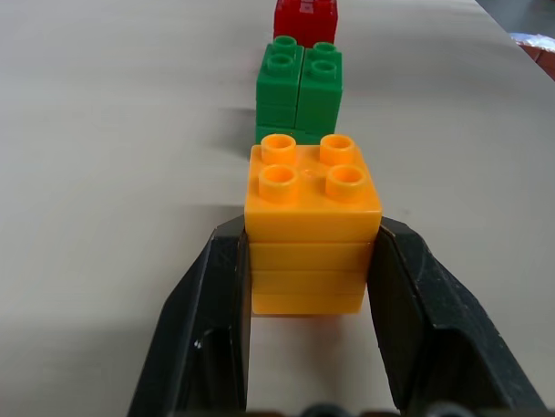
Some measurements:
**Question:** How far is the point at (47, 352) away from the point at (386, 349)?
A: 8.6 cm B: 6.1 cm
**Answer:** A

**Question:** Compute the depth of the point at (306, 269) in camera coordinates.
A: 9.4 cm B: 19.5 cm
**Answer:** A

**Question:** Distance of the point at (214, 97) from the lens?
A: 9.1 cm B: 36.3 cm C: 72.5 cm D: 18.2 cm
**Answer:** D

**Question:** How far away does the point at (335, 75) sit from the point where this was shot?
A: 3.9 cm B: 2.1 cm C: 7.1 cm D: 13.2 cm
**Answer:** D

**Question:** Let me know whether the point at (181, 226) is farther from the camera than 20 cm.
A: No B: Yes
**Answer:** A

